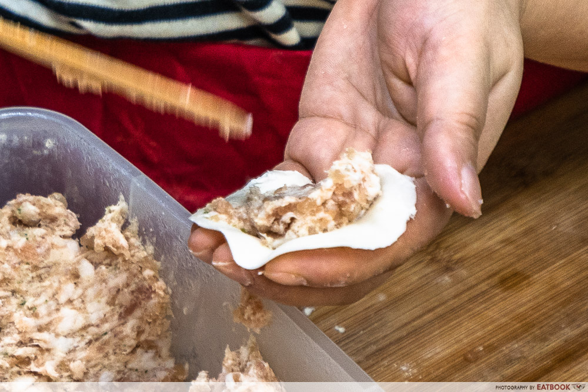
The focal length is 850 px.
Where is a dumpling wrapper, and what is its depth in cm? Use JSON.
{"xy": [348, 235], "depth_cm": 32.4}
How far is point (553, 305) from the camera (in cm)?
41.4
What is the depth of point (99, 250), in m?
0.41
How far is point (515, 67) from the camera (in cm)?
38.2
